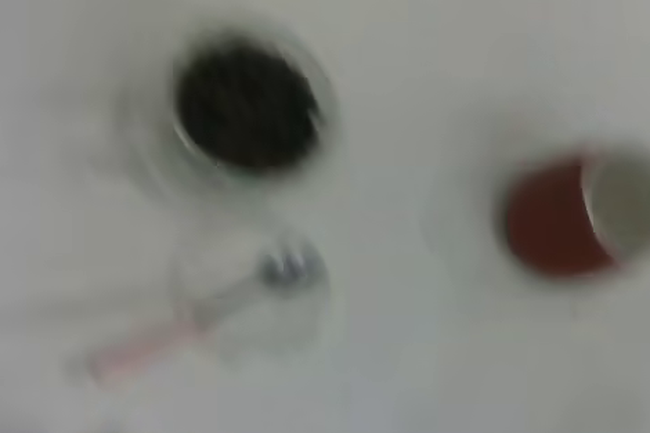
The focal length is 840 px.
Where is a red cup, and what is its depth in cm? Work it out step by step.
Location: (584, 213)
Edge pixels: (576, 155), (613, 267)
Size in pixels = sqrt((613 - 576)**2 + (267 - 155)**2) = 118 px
Actual size ~ 7.4 cm
Distance from the camera = focal length * actual size / size in pixels = 840 * 7.4 / 118 = 52.7 cm
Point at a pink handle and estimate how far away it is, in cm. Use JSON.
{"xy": [114, 361], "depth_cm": 44.7}
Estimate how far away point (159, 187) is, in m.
0.467
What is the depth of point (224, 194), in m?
0.484
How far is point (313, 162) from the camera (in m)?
0.510
